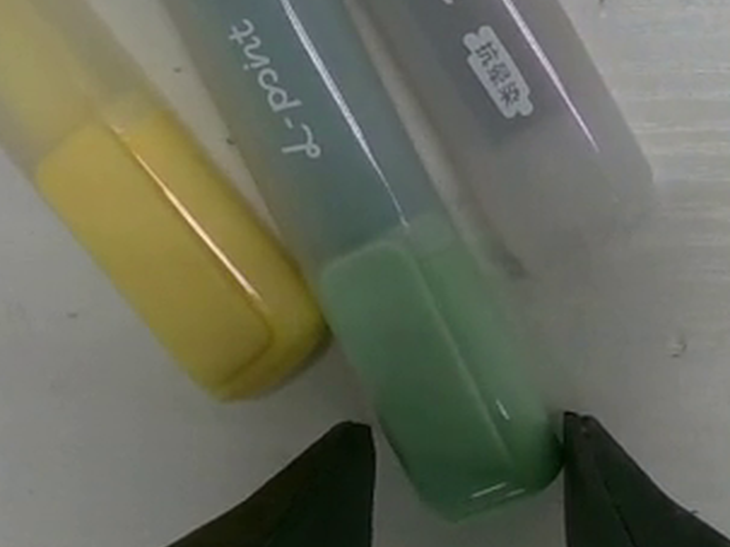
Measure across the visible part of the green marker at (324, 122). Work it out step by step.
Real size ≈ 2.2 cm
Edge pixels: (249, 162), (384, 92)
Apparent size = √((384 - 249)² + (162 - 92)²) = 152 px
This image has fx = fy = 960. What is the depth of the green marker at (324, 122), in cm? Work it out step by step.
Distance from the camera = focal length · real size / apparent size = 960 · 2.2 / 152 = 13.9 cm
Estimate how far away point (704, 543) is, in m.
0.092
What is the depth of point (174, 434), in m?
0.161
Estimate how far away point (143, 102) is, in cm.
13.7
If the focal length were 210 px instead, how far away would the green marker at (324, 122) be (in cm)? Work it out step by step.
Distance from the camera = focal length · real size / apparent size = 210 · 2.2 / 152 = 3.0 cm
